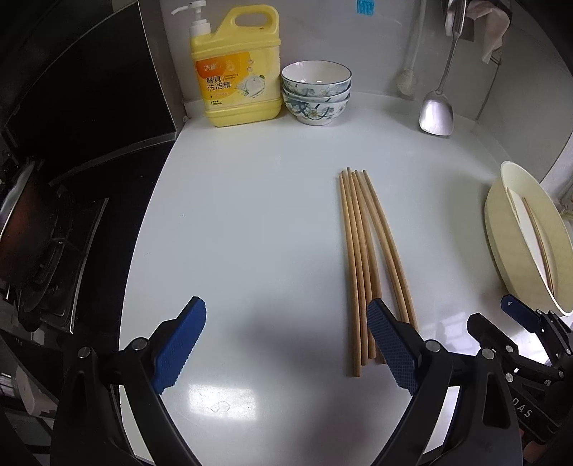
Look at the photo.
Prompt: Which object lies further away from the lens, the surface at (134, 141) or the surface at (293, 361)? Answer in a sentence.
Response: I'd go with the surface at (134, 141).

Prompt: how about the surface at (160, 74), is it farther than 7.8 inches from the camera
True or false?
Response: true

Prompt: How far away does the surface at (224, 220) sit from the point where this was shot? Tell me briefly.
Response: 9.9 inches, roughly.

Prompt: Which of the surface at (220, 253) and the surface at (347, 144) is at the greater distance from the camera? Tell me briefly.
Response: The surface at (347, 144).

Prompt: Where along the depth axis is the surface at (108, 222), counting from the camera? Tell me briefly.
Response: 10.3 inches.

